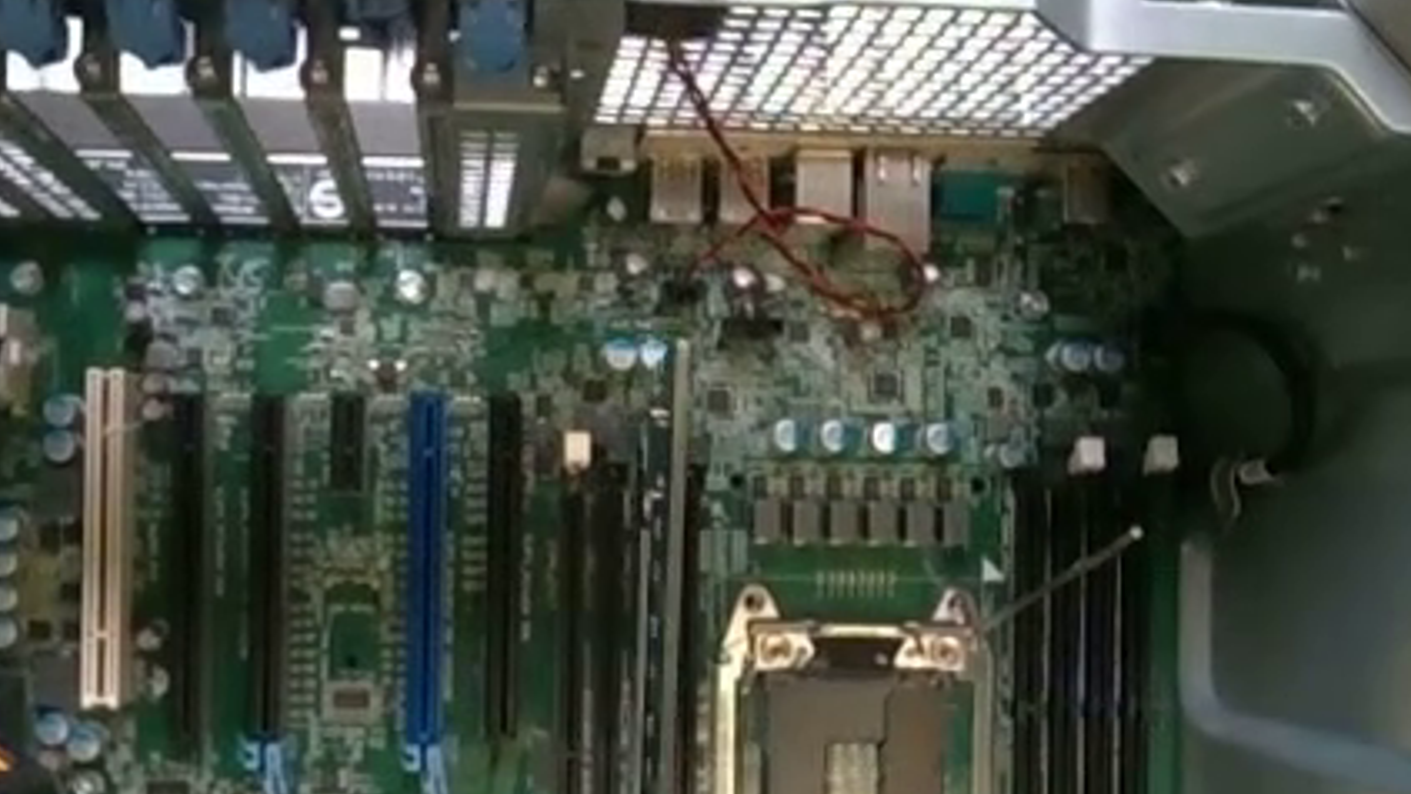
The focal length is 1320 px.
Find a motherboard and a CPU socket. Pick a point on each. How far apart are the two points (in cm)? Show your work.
Motherboard: at (345, 655), depth ≈ 35.0 cm
CPU socket: at (832, 728), depth ≈ 35.6 cm
Offset across the image ≈ 13.3 cm
Depth offset = 35.6 − 35.0 = 0.6 cm
Distance = √(offset across the image² + depth offset²) = √(13.3² + 0.6²) = 13.3 cm
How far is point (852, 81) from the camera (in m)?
0.285
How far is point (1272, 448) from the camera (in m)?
0.324
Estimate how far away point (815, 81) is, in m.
0.286
